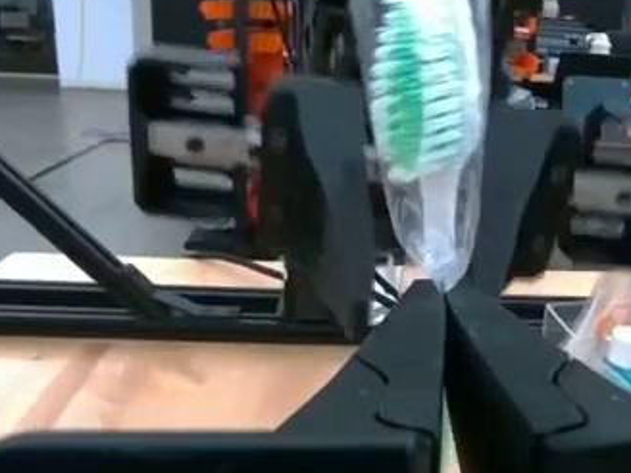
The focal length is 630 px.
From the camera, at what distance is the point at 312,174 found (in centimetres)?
16.5

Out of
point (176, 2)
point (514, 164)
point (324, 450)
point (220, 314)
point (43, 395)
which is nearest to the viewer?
point (324, 450)

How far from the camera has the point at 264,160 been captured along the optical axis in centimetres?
19.0

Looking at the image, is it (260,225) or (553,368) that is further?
(260,225)

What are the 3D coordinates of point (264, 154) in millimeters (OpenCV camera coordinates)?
(-15, -25, 190)

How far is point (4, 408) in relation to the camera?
1.590 feet

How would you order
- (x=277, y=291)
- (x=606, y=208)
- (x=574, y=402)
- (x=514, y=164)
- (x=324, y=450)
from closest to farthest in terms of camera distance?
(x=324, y=450) → (x=574, y=402) → (x=514, y=164) → (x=606, y=208) → (x=277, y=291)

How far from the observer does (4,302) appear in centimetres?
61.0

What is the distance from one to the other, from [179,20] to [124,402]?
4.54m

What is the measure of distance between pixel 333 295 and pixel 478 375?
6.9 centimetres

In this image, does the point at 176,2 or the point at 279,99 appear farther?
the point at 176,2

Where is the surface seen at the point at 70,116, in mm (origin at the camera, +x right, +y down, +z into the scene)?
(-1917, -956, 5074)

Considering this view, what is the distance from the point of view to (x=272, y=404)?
48.8cm

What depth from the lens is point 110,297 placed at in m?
0.61

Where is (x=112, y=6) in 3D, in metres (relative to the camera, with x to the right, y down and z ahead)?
(-1.569, -1.797, 4.926)

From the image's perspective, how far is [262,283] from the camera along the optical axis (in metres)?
0.65

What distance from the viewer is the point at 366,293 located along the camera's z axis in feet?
0.44

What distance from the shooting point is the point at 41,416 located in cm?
47.5

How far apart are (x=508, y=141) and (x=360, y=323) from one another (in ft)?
0.24

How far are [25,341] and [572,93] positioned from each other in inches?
73.38

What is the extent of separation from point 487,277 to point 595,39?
2.41 m

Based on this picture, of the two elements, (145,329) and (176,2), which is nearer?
(145,329)

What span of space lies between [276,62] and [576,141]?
2409 millimetres
